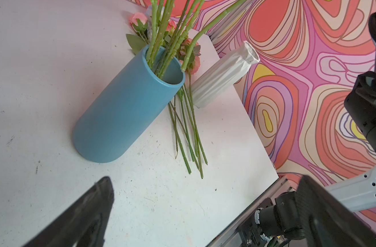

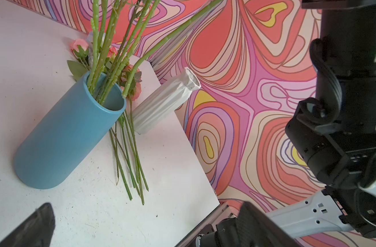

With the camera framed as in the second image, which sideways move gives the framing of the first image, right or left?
Left.
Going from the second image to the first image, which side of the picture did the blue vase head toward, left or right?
Right.
